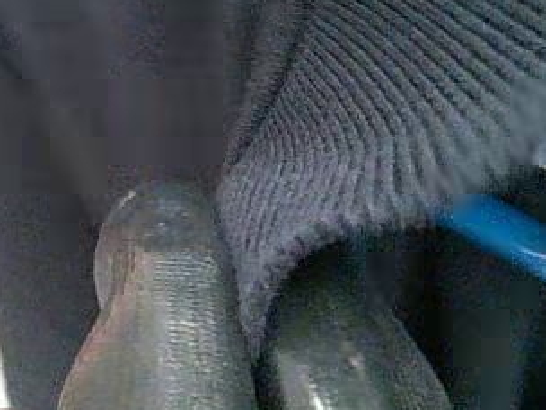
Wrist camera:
Question: what is distance of the point at [142, 311] to the camera
a: 28 cm b: 13 cm c: 6 cm
Answer: c

Question: Give the depth of the point at [99, 137] relative to the camera.
a: 21 cm b: 14 cm
Answer: b

Question: How much distance separates the camera from the point at [264, 304]?
a: 6 cm b: 11 cm
Answer: a

Question: Along the viewing direction, how far away is the point at [403, 349]?
a: 6 cm b: 30 cm c: 14 cm d: 3 cm
Answer: a

Question: Can you estimate how far the point at [403, 349] is from the point at [466, 103]? No need to be exact.
Answer: 2 cm

Question: So how far away from us is the point at [162, 4] in this picture?
a: 10 cm b: 6 cm
Answer: a

